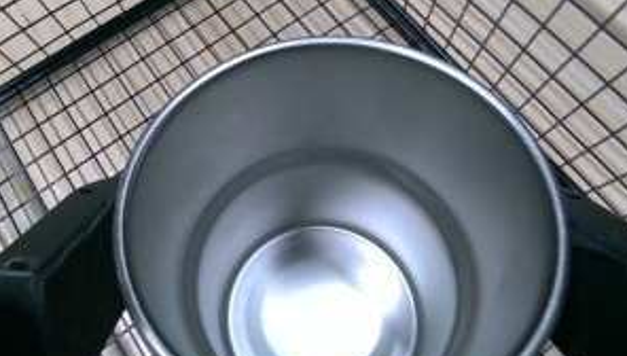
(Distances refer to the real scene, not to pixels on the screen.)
[request] how far the spot at pixel 39,236 from the spot at pixel 333,253
[reply] ~2.9 inches
[request] If you measured straight from the spot at pixel 564,223 to the spot at pixel 359,140 with a ruler, what would you get?
[reply] ~1.7 inches
[request] Check: the spot at pixel 549,272 nearer than 4 inches to camera?
[reply] yes
[request] What depth does the camera see the spot at pixel 359,140 at?
[reply] ~4.0 inches
[request] The spot at pixel 333,253 — depth?
[reply] ~4.7 inches
[request] Please report the distance between the lens and the spot at pixel 606,225.
[reply] ~2.9 inches
